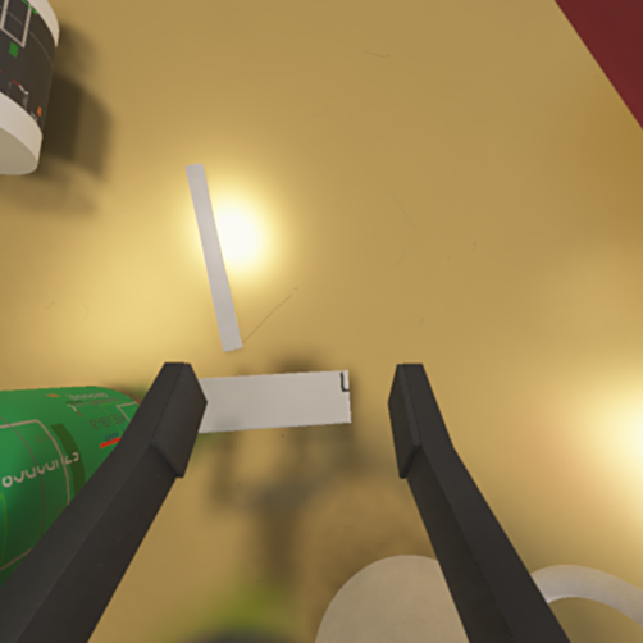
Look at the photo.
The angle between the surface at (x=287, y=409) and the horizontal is 0 deg.
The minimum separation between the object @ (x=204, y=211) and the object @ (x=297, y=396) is 1.2 centimetres.
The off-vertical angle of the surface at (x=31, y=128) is 11 deg.
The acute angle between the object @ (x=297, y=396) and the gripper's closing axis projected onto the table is 3 deg.
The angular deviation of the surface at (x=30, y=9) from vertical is 13 deg.
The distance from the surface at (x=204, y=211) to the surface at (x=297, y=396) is 11.0 centimetres.
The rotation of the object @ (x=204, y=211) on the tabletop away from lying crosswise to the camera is 76 deg.
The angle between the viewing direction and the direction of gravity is 10 deg.
